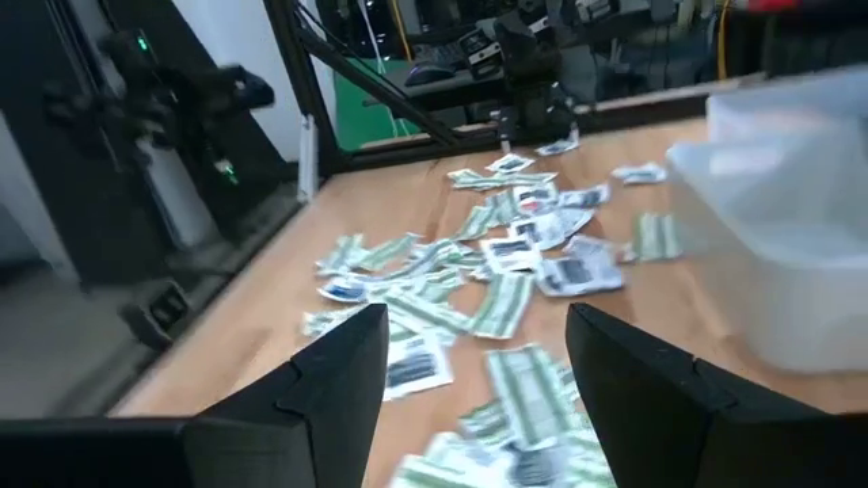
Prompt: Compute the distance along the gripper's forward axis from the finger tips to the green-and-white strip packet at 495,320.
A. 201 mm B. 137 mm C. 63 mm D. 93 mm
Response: A. 201 mm

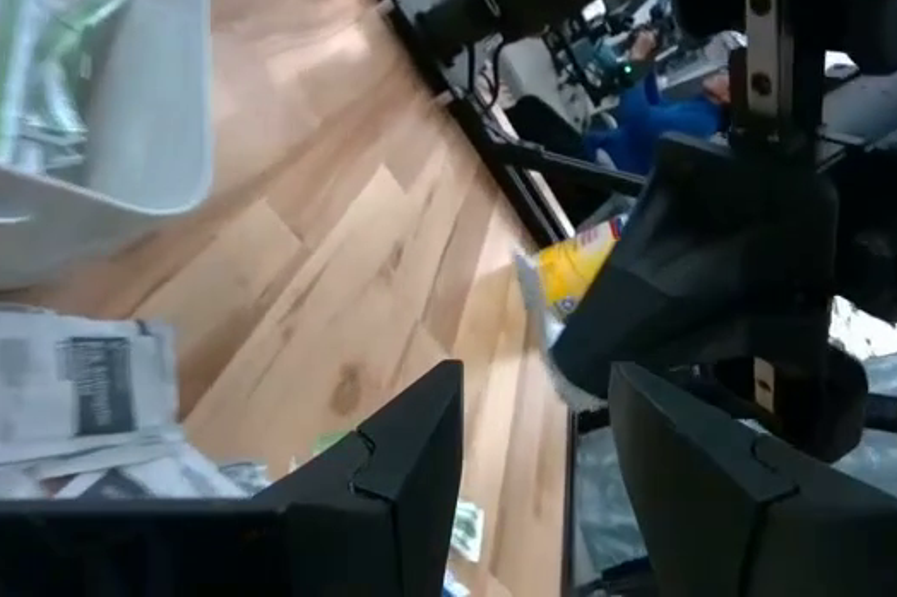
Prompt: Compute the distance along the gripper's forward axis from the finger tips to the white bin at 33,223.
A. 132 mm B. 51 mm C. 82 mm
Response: B. 51 mm

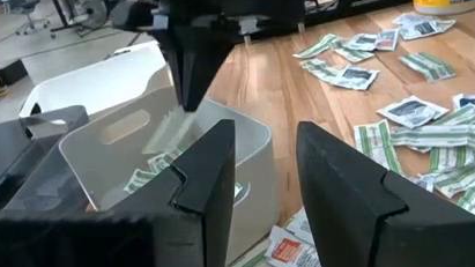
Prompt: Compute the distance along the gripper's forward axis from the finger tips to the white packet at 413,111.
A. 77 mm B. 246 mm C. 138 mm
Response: B. 246 mm

